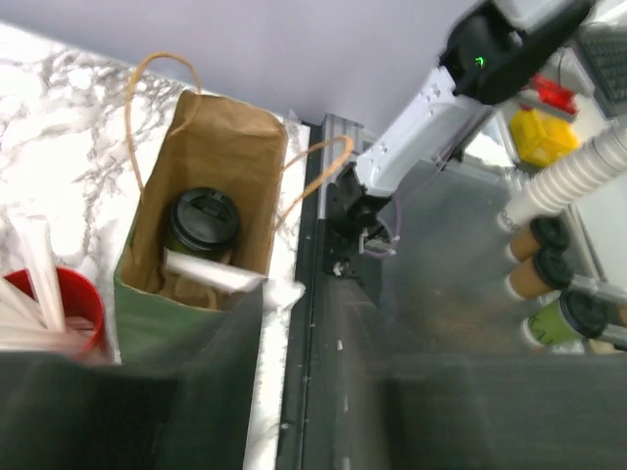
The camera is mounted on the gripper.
> Is it the case that point (592, 50) is closer to the camera than point (191, 448)? Answer in JSON.
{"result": false}
> Depth to the takeout coffee at (201, 217), please. Report lengths in centimeters. Answer in JSON.
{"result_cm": 46.5}
> What's the z-distance of point (363, 249) from the camera (centimeters)? Answer in JSON.
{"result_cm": 70.8}
> What's the range from the camera to point (7, 211) (centimeters)? Answer in JSON.
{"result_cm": 52.1}
